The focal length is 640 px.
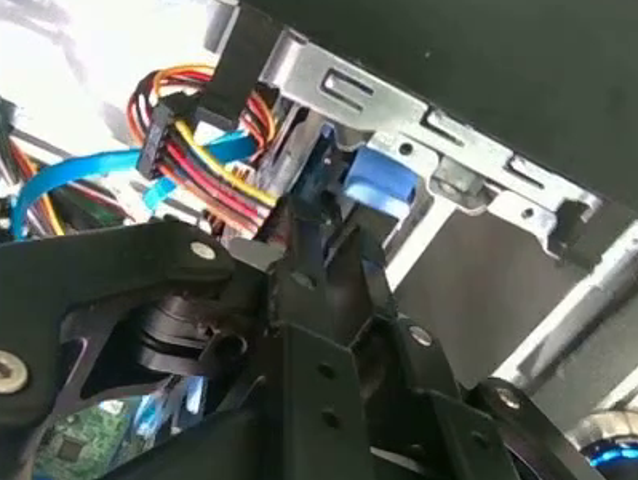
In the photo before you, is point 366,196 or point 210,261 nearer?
point 210,261

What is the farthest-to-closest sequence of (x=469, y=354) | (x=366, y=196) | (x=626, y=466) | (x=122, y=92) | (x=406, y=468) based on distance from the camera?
(x=626, y=466) → (x=122, y=92) → (x=469, y=354) → (x=366, y=196) → (x=406, y=468)

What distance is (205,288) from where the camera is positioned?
0.340 feet

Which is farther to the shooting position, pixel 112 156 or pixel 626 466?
pixel 626 466

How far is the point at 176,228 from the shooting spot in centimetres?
11.1

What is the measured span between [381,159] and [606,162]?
0.049 metres

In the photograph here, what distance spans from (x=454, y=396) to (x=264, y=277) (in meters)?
0.040

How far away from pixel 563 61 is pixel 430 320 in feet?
0.532

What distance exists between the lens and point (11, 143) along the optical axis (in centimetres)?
24.8

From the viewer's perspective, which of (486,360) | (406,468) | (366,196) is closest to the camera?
(406,468)

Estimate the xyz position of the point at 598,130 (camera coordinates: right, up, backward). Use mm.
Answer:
(57, 22, -134)

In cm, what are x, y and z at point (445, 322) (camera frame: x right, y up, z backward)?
(5.1, -3.4, -26.1)

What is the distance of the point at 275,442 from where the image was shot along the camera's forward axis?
7.5cm

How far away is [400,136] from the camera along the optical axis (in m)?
0.150

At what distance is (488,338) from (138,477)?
0.157m

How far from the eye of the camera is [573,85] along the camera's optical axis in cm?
13.0

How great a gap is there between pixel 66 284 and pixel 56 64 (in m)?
0.250

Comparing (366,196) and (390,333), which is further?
(366,196)

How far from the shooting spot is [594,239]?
0.154 m

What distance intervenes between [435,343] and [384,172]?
4.9 cm

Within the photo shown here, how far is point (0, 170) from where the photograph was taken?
0.787 feet

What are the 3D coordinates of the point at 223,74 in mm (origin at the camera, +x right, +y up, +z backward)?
(-20, 34, -133)

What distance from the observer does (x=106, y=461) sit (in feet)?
1.355
